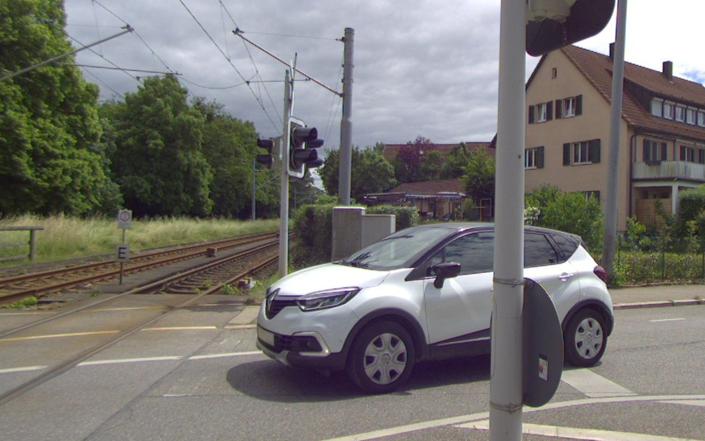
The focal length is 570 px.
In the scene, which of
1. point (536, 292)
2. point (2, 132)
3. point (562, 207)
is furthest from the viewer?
point (2, 132)

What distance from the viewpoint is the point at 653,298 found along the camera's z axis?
39.4ft

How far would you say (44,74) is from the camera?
3403 centimetres

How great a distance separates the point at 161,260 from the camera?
16594 mm

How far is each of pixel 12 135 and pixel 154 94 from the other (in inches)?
1664

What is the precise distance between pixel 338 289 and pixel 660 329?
5224 millimetres

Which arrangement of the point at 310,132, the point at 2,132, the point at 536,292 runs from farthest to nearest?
the point at 2,132 → the point at 310,132 → the point at 536,292

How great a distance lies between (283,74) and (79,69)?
31.5 meters

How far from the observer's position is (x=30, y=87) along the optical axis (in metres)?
33.7

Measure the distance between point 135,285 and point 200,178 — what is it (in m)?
65.8

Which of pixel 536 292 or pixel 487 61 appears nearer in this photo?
pixel 487 61

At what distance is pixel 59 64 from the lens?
113 feet

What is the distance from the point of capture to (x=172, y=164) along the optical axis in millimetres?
70653

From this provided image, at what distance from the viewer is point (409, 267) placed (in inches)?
212

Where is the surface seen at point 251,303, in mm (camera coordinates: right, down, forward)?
(-1559, 1249, 9083)

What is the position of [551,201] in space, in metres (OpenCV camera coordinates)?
(8.78, -0.81, 24.40)

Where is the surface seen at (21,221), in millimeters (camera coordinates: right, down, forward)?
(-10132, 11, 18495)

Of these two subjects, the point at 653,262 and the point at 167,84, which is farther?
the point at 167,84

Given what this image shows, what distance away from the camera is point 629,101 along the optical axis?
32211mm

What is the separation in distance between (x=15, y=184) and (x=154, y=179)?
1428 inches

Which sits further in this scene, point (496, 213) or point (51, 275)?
point (51, 275)

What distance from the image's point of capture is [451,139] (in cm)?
7308

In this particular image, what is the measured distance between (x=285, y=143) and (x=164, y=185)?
6433cm
